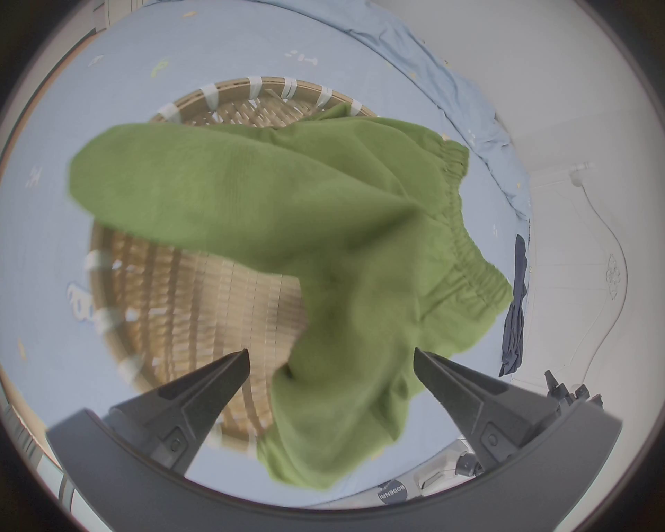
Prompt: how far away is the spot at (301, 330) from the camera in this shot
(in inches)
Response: 6.4 in.

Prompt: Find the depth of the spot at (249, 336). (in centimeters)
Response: 14.2 cm.

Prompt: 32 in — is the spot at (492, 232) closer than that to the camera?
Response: Yep.

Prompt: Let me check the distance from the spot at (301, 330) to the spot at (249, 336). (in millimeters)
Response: 47 mm.

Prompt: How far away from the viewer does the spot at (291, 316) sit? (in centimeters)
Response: 16.0 cm.

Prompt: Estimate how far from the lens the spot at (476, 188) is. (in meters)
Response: 0.360 m.

